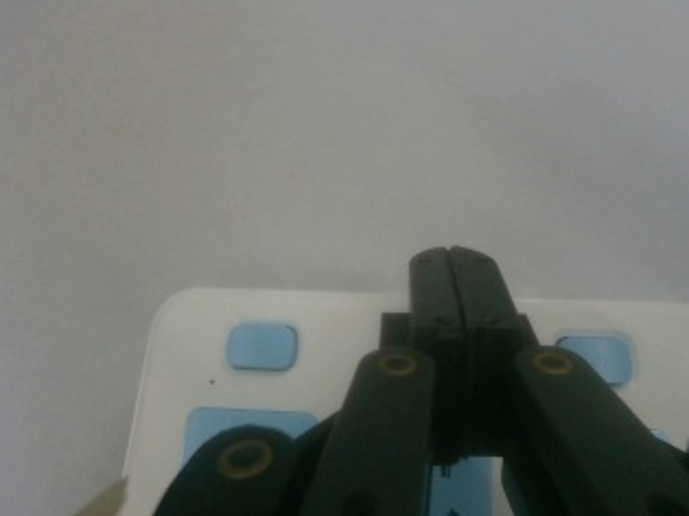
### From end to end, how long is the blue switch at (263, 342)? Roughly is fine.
2 centimetres

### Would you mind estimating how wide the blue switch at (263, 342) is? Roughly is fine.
1 centimetre

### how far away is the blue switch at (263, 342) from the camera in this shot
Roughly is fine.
12 centimetres

